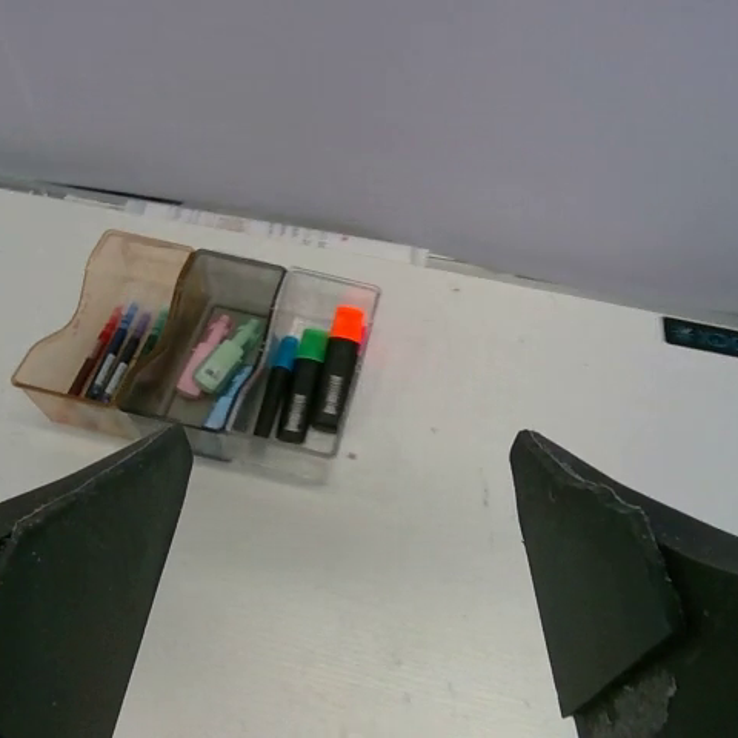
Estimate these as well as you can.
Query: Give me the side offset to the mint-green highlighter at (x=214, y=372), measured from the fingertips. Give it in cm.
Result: 12.7 cm to the left
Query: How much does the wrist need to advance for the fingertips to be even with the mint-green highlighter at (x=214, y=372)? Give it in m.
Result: About 0.234 m
